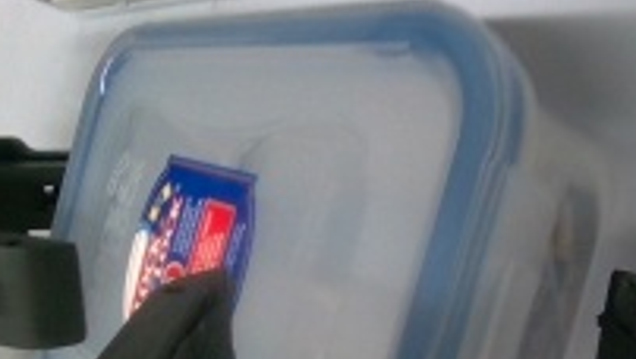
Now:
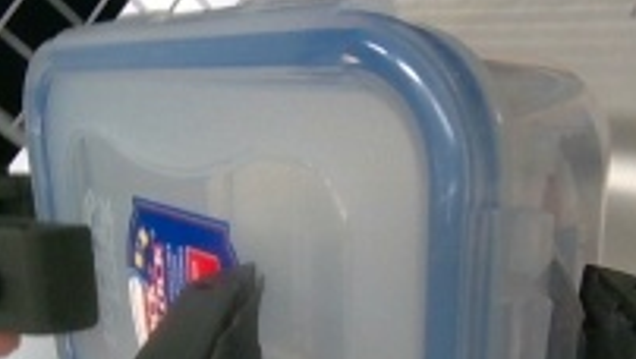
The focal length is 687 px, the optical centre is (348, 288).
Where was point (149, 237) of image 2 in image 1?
moved
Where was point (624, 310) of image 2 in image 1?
on the gripper
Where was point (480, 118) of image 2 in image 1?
moved
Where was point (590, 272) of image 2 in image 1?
on the gripper
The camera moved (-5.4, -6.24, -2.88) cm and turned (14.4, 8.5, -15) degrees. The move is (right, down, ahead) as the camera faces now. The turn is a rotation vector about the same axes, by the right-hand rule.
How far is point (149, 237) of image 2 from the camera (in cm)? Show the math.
Match in image 1: it moved, so can't triangulate
Estimated depth ≈ 12.7 cm
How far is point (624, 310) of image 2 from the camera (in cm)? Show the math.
Match in image 1: it moves with the camera, so can't triangulate
Estimated depth ≈ 8.7 cm
